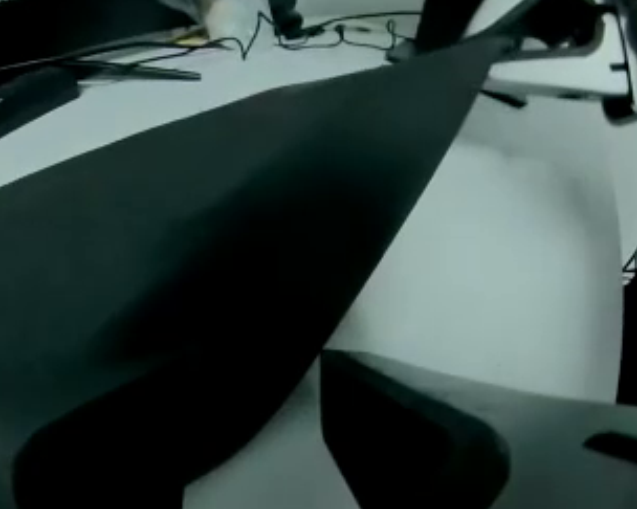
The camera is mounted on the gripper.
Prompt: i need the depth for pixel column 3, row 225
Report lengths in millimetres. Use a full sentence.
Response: Pixel column 3, row 225 is at a depth of 116 millimetres.

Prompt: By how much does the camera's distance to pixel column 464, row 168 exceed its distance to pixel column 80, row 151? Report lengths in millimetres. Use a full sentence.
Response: The offset in depth of pixel column 464, row 168 relative to pixel column 80, row 151 is 62 millimetres.

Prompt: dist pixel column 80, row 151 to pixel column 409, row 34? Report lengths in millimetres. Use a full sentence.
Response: distance from pixel column 80, row 151 to pixel column 409, row 34 is roughly 601 millimetres

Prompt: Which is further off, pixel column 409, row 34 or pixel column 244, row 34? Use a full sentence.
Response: Depth comparison of pixel column 409, row 34 and pixel column 244, row 34: the farther is pixel column 409, row 34.

